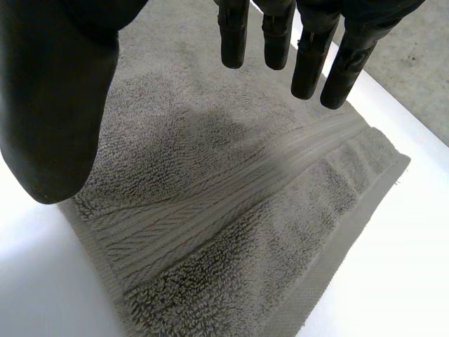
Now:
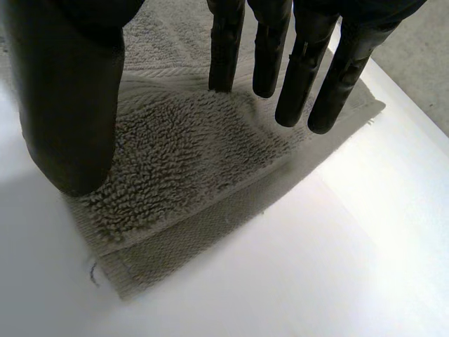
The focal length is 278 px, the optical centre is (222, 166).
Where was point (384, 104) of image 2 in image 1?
[408, 159]
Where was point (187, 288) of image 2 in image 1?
out of view
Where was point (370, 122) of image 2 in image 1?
[396, 183]
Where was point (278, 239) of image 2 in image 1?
out of view
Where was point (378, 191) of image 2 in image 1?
[410, 267]
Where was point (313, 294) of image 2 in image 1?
out of view
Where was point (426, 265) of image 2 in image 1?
out of view
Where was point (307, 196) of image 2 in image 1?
[342, 292]
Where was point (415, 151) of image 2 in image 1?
[444, 204]
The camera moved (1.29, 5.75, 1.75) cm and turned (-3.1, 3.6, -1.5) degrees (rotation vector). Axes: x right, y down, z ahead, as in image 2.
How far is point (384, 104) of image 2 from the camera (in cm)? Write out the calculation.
Same point in image 1: (408, 159)
Lens distortion: small
With the camera's turn undone = (408, 159) rotated by (3.1, -3.6, 1.5) degrees = (384, 149)
Shift in y = 149 - 104 = 45 px
Pixels from centre = 149 - 166 = -17 px
Depth = (focal length * move down - pixels from centre * move ahead) / shift = (278 * 5.75 - (-17) * 1.75) / 45 = (1598.5 - (-29.75)) / 45 = 1628.25 / 45 = 36.2 cm
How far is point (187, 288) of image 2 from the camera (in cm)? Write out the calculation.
Same point in image 1: out of view, so can't triangulate
Depth: about 10.2 cm
